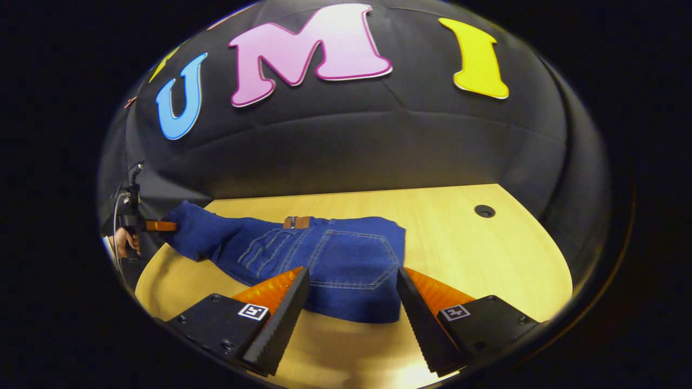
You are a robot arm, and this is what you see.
which nearer pixel column 386, row 305 or the jeans at column 324, row 259: pixel column 386, row 305
pixel column 436, row 274 or pixel column 330, row 67 in front: pixel column 436, row 274
pixel column 330, row 67 to the jeans at column 324, row 259 dist: 40.3 cm
farther from camera (pixel column 233, row 172 vs pixel column 424, row 254): pixel column 233, row 172
proximity winner pixel column 310, row 180 vs pixel column 437, row 230: pixel column 437, row 230
direct distance pixel column 424, row 254–pixel column 233, row 172: 56.4 cm
3D dist pixel column 436, row 274 to pixel column 386, row 305: 10.2 cm
